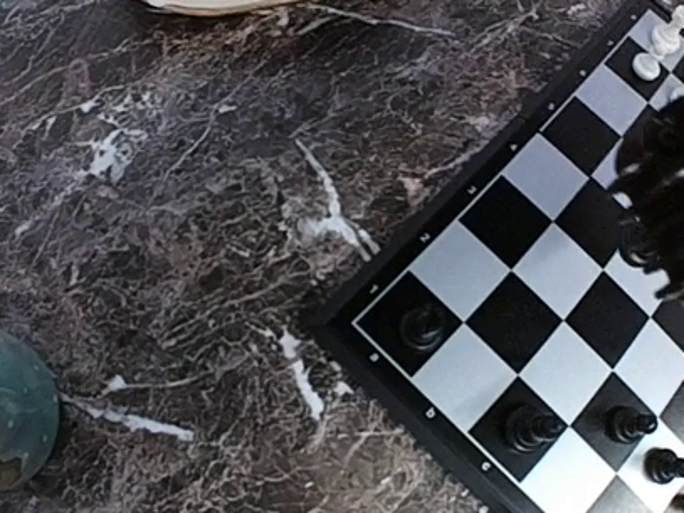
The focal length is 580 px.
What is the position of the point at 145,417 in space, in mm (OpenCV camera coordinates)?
(-84, 70, 233)

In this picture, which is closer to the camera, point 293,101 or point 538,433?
point 538,433

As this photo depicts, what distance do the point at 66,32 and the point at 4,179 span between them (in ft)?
0.31

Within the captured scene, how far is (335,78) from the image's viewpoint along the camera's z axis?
28.4 cm

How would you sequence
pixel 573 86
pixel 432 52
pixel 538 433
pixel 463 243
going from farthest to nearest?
pixel 432 52, pixel 573 86, pixel 463 243, pixel 538 433

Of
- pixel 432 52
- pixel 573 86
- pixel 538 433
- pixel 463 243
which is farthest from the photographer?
pixel 432 52

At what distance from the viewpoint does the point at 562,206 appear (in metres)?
0.25

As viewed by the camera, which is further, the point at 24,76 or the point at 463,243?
the point at 24,76

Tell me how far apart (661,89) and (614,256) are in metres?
0.11

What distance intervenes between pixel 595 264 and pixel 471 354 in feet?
0.23

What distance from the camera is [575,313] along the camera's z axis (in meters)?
0.23

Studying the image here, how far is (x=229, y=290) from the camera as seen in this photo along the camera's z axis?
251mm

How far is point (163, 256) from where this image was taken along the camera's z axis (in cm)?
25.4

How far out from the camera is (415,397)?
0.732 feet

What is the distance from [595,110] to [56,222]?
273 millimetres

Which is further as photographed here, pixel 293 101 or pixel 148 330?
pixel 293 101

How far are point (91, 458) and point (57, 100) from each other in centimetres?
18.6

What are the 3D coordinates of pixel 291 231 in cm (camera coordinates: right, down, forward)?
(-2.3, -1.1, 26.0)

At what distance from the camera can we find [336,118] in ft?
0.91

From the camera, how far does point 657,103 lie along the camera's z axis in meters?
0.27

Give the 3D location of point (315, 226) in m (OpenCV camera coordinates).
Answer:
(-0.012, -0.014, 0.261)

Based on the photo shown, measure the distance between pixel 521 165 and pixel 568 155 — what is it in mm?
26

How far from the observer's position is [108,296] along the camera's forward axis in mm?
248
